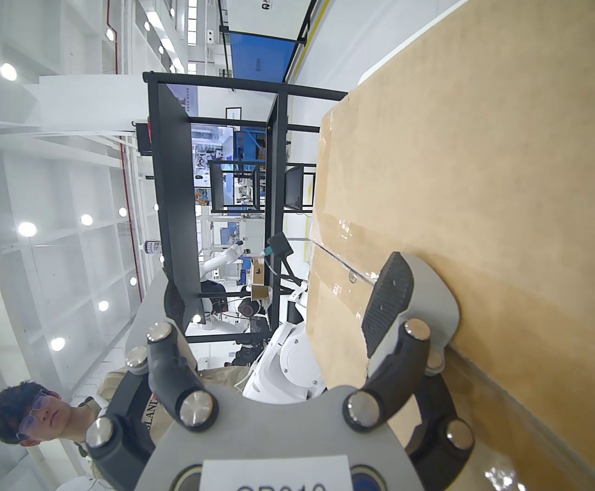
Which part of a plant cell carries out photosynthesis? The chloroplast
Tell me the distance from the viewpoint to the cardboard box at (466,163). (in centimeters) 8 cm
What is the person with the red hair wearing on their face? Glasses, but their hair is dark, not red.
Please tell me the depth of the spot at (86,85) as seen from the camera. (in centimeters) 296 cm
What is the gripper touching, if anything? It seems to be against the brown cardboard.
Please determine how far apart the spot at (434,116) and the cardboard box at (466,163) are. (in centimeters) 3 cm
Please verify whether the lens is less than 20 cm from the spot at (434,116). yes
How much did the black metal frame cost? The photo can't show what the frame cost.
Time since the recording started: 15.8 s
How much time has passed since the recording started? 15.8 s
